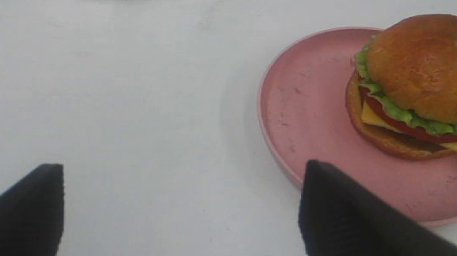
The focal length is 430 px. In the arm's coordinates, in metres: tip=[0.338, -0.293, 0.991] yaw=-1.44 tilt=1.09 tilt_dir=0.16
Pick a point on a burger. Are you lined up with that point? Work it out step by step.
Burger: pixel (402, 83)
Where the gripper would land if lowered straight down: below the picture
Gap right in the picture ≈ 0.166 m
Gap up in the picture ≈ 0.162 m
Picture right, in the arm's axes = (cos(yaw), sin(yaw)) = (cos(-1.44), sin(-1.44)) = (0.130, -0.991)
Picture up, in the arm's axes = (-sin(yaw), cos(yaw)) = (0.991, 0.130)
Move = gap right × picture right + gap up × picture up = 0.166 × (0.130, -0.991) + 0.162 × (0.991, 0.130) = (0.182, -0.143) m
New position = tip + move = (0.338, -0.293) + (0.182, -0.143) = (0.520, -0.436) m
Distance to move = √(0.182² + (-0.143)²) = 0.231 m
Lined up (within 0.02 m)? 0.231 ≥ 0.02, so no
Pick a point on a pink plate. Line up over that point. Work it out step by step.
Pink plate: pixel (305, 123)
Where the gripper would land if lowered straight down: below the picture
Gap right in the picture ≈ 0.109 m
Gap up in the picture ≈ 0.181 m
Picture right, in the arm's axes = (cos(yaw), sin(yaw)) = (cos(-1.44), sin(-1.44)) = (0.130, -0.991)
Picture up, in the arm's axes = (-sin(yaw), cos(yaw)) = (0.991, 0.130)
Move = gap right × picture right + gap up × picture up = 0.109 × (0.130, -0.991) + 0.181 × (0.991, 0.130) = (0.194, -0.084) m
New position = tip + move = (0.338, -0.293) + (0.194, -0.084) = (0.532, -0.377) m
Distance to move = √(0.194² + (-0.084)²) = 0.211 m
Already lined up (within 0.02 m)? 0.211 ≥ 0.02, so no
